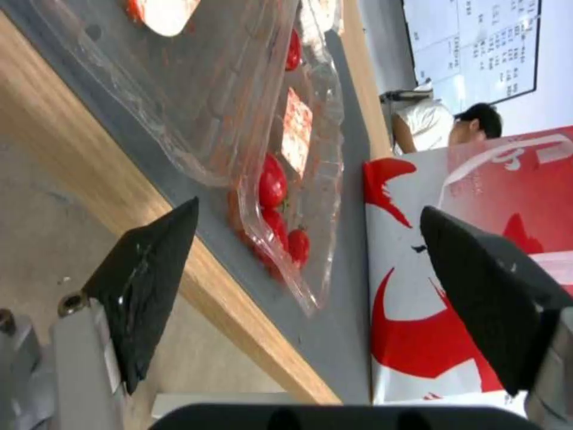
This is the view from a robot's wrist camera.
Looking at this photo, what's the depth of the point at <50, 100>? Answer: 0.097 m
What is the distance between the camera and the point at <552, 95>? Answer: 2.580 m
how far away is the point at <538, 399> from the camera in this shot Answer: 0.072 m
Depth estimate for the point at <421, 34>, please. Answer: 2.724 m
Give the depth of the point at <401, 366> relative to the camera. Answer: 0.350 m
